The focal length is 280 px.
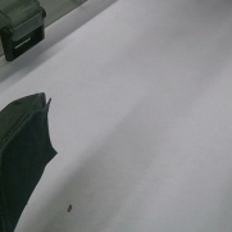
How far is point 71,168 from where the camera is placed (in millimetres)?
140

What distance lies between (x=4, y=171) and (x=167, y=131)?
0.111 metres

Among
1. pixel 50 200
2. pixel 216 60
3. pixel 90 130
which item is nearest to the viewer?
pixel 50 200

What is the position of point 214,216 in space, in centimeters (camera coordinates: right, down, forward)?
(5.1, 5.1, 14.2)

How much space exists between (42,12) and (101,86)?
53 millimetres

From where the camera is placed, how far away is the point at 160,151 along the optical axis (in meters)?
0.154

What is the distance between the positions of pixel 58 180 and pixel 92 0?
0.136 meters

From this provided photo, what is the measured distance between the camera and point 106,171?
0.143m

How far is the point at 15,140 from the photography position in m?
0.071

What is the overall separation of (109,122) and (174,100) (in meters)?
0.046

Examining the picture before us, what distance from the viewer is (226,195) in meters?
0.149

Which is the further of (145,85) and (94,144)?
(145,85)

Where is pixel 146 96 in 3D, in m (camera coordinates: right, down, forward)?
(0.019, -0.012, 0.171)

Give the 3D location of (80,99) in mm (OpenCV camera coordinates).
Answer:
(-20, -10, 161)

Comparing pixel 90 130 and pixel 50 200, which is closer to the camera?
pixel 50 200

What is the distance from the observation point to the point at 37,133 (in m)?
0.084

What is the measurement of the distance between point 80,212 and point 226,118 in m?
0.106

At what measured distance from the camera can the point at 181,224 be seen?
137mm

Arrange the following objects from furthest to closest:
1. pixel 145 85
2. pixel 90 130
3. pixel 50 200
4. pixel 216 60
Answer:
pixel 216 60 > pixel 145 85 > pixel 90 130 > pixel 50 200

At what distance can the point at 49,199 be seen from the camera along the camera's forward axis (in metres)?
0.131

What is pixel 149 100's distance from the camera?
6.70 inches

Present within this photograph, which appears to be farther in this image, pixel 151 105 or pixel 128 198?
pixel 151 105

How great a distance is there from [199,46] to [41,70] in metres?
0.115
